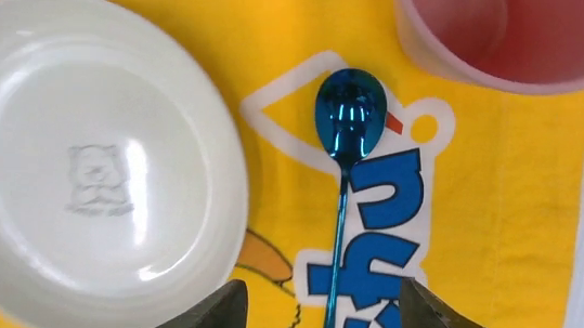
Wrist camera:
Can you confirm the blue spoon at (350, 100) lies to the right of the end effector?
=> yes
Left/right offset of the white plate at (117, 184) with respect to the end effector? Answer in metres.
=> 0.127 m to the left
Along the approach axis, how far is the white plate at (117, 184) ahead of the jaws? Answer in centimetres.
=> 10.6 cm
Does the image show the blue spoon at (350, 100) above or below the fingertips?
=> above
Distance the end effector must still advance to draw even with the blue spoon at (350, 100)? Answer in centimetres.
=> 11.1 cm
